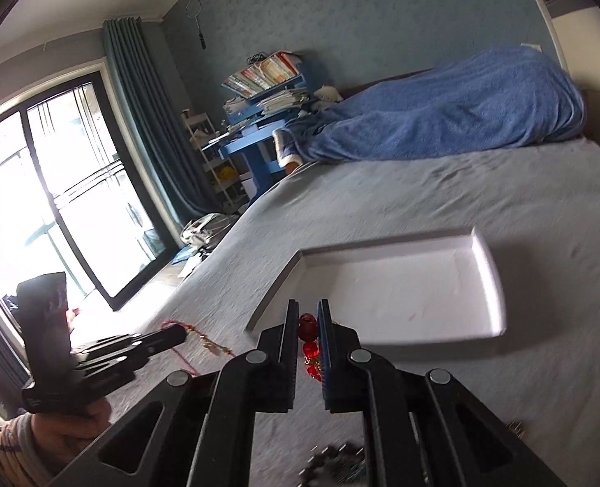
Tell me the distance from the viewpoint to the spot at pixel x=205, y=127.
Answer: approximately 7.0 feet
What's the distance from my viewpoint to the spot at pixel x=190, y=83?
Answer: approximately 6.6 feet
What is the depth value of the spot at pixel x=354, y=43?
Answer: approximately 4.3 feet
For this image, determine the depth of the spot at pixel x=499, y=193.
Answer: approximately 1.3 feet
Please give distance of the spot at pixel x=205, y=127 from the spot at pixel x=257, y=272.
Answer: approximately 7.1 feet
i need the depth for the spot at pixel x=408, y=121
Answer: approximately 2.8 feet
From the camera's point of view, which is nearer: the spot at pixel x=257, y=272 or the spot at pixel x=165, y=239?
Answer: the spot at pixel x=257, y=272
